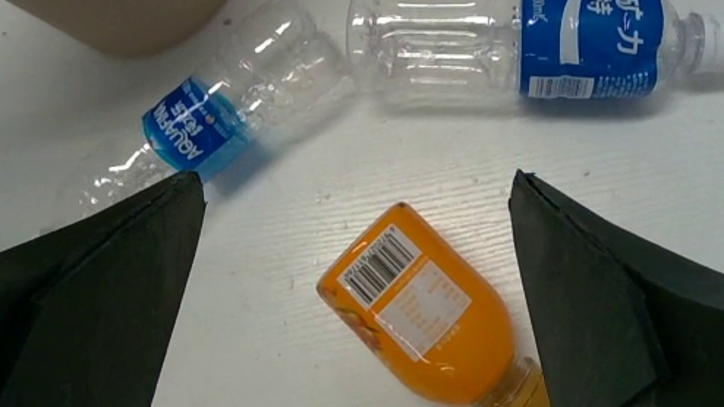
Along the tool axis, the crumpled blue-label bottle at (211, 122) sits beyond the tool tip by 13cm.
Measured left/right from the fingertips, the crumpled blue-label bottle at (211, 122) sits 9cm left.
The long blue-label bottle at (541, 41) is positioned to the gripper's right.
Along the tool axis, the long blue-label bottle at (541, 41) sits beyond the tool tip by 14cm.
